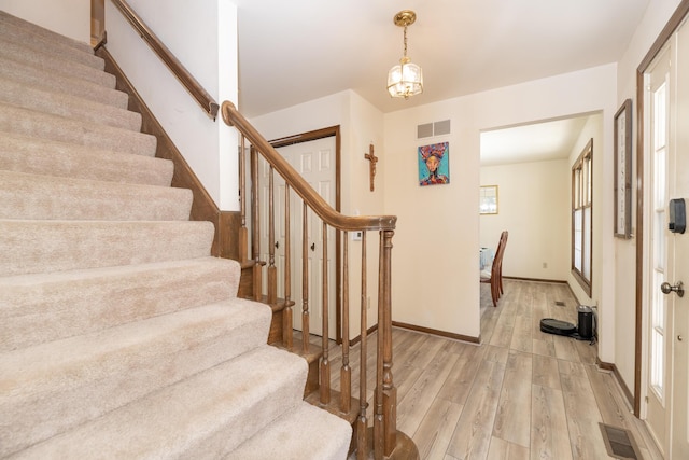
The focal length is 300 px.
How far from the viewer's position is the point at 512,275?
627 centimetres

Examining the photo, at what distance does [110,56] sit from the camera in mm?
2441

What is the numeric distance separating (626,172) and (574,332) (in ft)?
6.03

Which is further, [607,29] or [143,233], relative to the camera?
[607,29]

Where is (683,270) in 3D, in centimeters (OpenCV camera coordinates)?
(152, 18, 134)

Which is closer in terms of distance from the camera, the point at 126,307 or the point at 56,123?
the point at 126,307

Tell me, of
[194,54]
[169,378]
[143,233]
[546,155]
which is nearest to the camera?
[169,378]

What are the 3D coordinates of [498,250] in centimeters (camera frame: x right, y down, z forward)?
(232, 31, 449)

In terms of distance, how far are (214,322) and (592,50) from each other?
10.2ft

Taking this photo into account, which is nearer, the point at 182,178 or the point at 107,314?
the point at 107,314

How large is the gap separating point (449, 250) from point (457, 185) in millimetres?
675

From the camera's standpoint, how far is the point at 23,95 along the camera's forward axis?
1.68 metres

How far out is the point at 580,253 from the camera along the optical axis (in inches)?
175

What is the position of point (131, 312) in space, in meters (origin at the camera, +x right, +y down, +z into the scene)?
(-0.84, 0.33, 1.18)

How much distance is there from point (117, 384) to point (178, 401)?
19 cm

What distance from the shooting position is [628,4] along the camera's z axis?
5.81 ft

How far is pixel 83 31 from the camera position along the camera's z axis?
3170 mm

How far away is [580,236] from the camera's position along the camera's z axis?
14.8 ft

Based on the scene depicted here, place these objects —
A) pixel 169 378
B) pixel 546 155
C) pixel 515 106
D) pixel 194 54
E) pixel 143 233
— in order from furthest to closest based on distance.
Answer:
1. pixel 546 155
2. pixel 515 106
3. pixel 194 54
4. pixel 143 233
5. pixel 169 378

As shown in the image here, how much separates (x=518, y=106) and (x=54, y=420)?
3523mm

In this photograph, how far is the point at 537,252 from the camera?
19.7 feet

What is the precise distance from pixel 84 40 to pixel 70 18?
195mm

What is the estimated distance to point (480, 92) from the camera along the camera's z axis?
9.59ft
